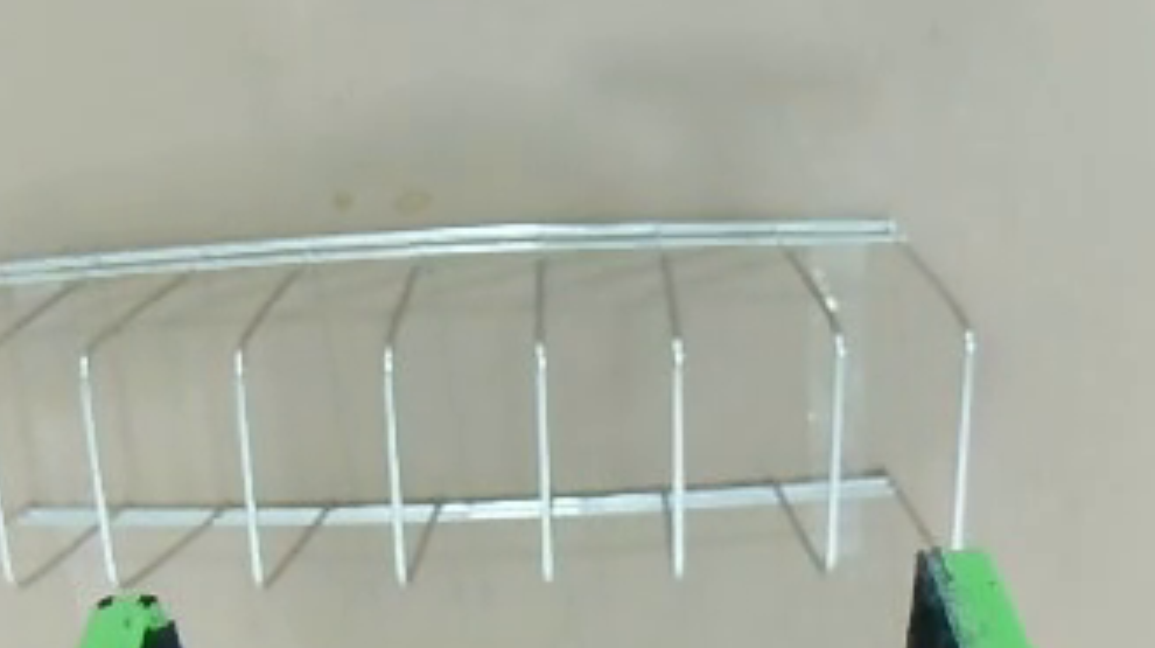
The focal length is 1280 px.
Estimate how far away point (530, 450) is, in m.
0.415
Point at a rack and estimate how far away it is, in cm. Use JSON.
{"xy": [404, 390], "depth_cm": 41.1}
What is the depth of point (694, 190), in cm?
39.6
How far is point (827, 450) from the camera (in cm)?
41.4
